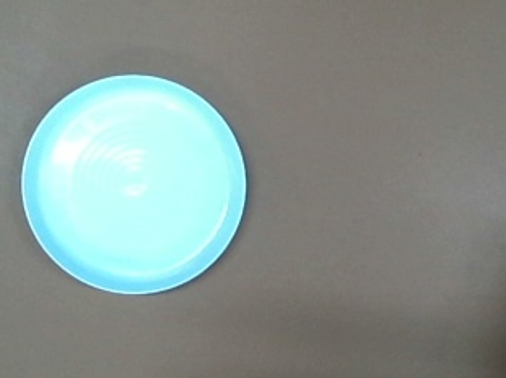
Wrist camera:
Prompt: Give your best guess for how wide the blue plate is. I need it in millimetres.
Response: 185 mm

